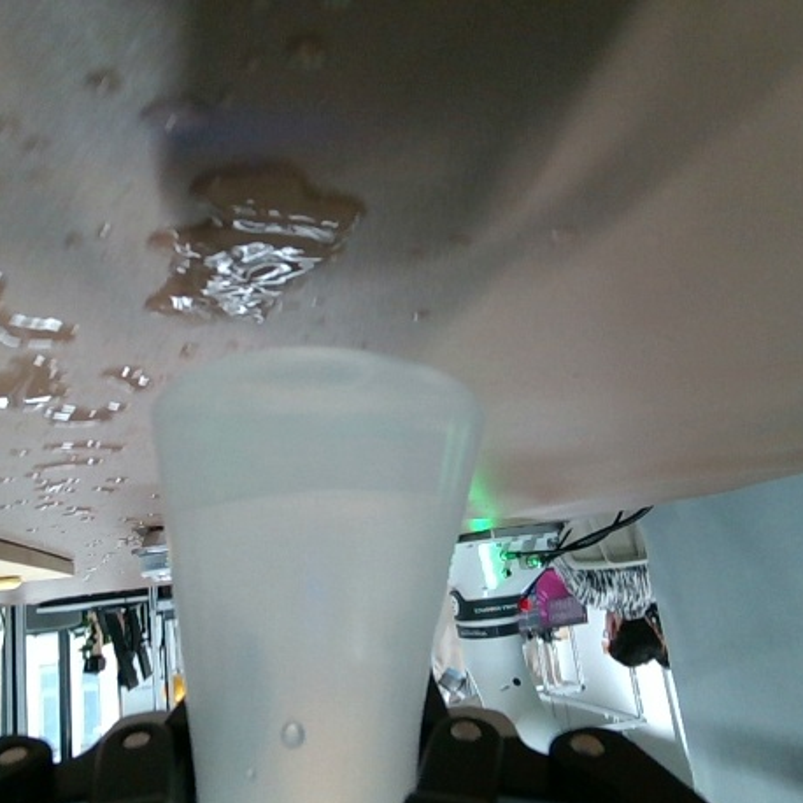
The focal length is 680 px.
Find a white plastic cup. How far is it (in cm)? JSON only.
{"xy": [318, 463], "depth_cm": 11.9}
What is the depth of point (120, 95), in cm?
9.7
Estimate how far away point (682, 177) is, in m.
0.138
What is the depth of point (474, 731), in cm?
11.5
